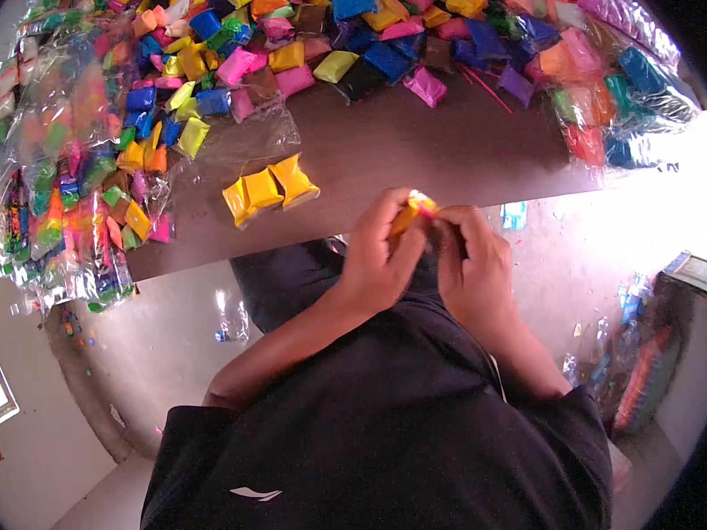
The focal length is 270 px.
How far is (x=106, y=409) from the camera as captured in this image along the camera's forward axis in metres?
1.494

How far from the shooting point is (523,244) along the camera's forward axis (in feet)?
3.099

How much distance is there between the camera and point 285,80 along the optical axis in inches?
12.10

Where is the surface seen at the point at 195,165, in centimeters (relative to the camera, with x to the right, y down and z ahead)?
(-24.6, -16.0, 35.7)

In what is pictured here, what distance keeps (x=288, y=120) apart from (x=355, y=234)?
0.185m

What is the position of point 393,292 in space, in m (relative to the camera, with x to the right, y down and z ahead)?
(0.039, 0.027, 0.264)

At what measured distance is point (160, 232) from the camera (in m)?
0.389

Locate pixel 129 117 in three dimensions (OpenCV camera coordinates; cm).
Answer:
(-37.4, -25.9, 29.3)

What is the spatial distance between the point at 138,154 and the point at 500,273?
0.561 metres

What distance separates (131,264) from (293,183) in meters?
0.402

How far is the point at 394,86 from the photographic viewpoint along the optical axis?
312mm

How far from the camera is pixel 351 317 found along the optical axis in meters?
0.290

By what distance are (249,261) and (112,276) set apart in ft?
1.012

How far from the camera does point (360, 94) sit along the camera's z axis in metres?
0.319

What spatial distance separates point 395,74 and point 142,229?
49.4 centimetres

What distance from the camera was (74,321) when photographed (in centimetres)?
144.7

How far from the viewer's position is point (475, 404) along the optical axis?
26.2 cm

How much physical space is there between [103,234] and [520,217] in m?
1.308

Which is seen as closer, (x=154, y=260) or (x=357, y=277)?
(x=357, y=277)
